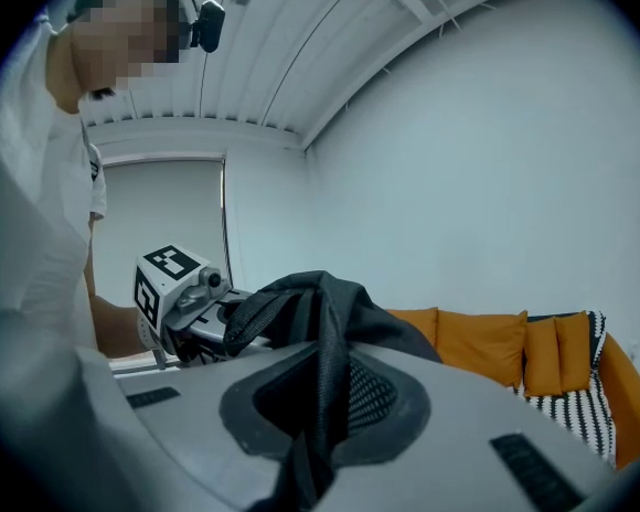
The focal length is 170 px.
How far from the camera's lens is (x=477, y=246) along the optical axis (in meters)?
0.720

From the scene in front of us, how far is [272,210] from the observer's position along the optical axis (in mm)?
1655

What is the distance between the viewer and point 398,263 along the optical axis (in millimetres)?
1158

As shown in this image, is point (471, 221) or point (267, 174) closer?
point (471, 221)

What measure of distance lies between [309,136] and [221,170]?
1.057 meters

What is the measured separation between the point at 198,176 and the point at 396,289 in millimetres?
2129

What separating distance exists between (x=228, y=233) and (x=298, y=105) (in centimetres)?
148.7

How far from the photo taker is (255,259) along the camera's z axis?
1522mm

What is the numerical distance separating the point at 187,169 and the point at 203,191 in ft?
1.032

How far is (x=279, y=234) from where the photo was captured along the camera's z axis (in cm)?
167.2

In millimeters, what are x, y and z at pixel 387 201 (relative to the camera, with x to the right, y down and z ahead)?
(520, -422, 1182)

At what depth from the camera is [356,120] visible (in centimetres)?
130.9

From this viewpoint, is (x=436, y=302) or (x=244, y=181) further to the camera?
(x=244, y=181)

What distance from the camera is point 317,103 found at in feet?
4.521

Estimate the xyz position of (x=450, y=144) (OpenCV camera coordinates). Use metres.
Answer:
(0.811, -0.707, 0.742)

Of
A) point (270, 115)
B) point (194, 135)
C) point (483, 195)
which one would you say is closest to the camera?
point (483, 195)

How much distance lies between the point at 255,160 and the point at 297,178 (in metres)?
0.511

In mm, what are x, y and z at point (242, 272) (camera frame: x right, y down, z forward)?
(-705, 146, 1449)

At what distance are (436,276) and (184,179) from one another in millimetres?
2324

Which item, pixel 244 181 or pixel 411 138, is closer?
pixel 411 138

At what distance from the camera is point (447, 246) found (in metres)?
0.866

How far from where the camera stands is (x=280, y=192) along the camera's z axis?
67.93 inches

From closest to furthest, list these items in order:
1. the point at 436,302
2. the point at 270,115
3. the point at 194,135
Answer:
the point at 436,302 → the point at 194,135 → the point at 270,115
